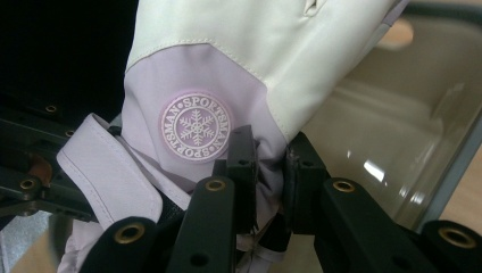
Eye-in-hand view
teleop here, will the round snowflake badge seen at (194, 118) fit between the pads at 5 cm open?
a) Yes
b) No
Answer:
a
